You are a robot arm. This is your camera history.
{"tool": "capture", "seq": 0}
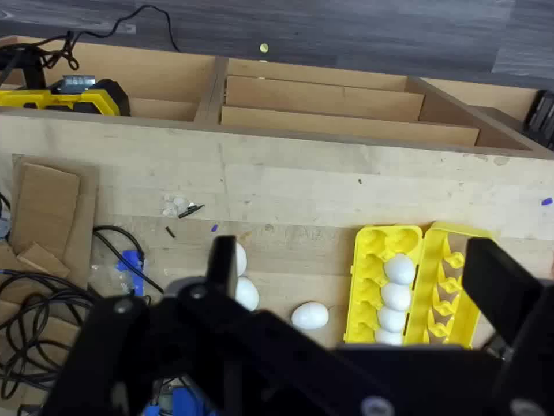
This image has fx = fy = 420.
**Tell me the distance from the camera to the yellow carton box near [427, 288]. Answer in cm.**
70.5

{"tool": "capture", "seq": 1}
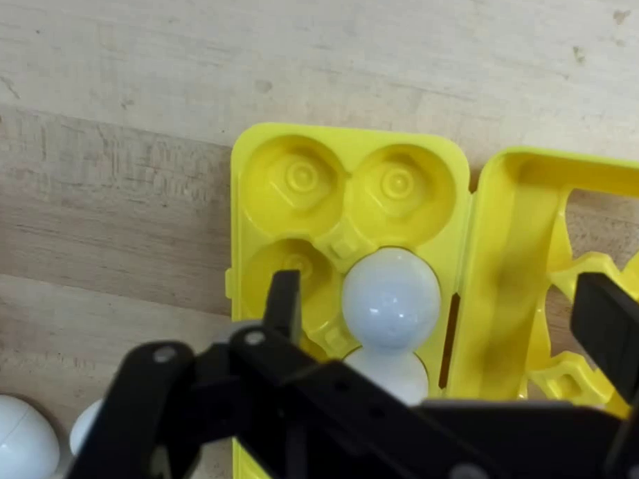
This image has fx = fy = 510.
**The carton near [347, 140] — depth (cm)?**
21.2

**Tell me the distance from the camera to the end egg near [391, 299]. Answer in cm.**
21.1

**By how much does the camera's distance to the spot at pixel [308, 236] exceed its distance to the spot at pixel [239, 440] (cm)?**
11.2

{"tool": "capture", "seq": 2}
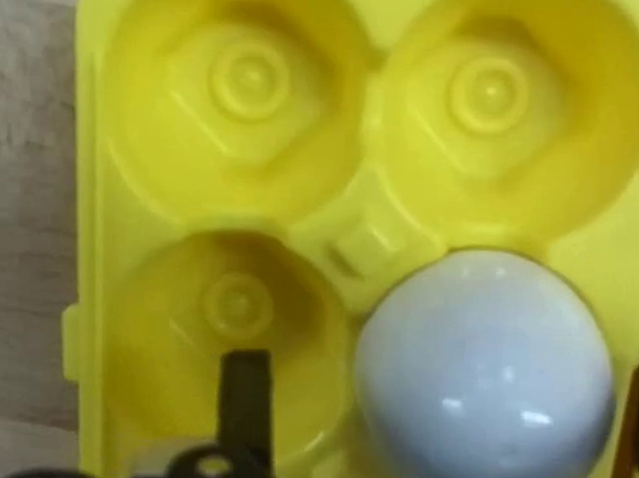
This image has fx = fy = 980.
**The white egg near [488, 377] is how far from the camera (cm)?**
15.7

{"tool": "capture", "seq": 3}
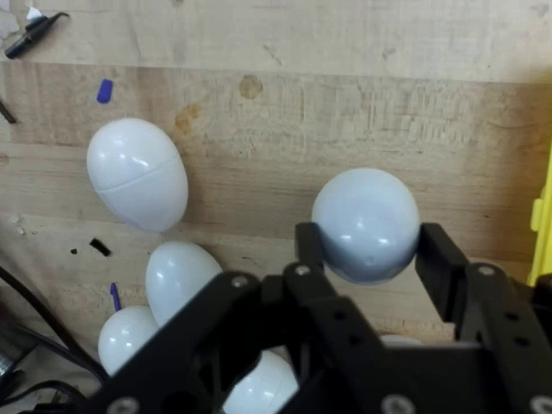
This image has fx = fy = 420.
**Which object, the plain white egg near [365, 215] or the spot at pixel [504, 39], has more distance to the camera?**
spot at pixel [504, 39]

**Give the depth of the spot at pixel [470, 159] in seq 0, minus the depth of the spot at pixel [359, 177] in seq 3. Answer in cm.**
45.3

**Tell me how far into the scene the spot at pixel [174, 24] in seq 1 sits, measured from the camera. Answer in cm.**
23.3

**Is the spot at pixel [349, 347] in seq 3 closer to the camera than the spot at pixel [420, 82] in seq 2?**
Yes

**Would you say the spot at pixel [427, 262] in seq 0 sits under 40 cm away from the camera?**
No

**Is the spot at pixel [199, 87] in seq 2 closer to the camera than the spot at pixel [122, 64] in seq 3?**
Yes

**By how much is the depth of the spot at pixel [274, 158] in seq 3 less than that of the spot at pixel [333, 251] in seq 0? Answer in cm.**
44.8

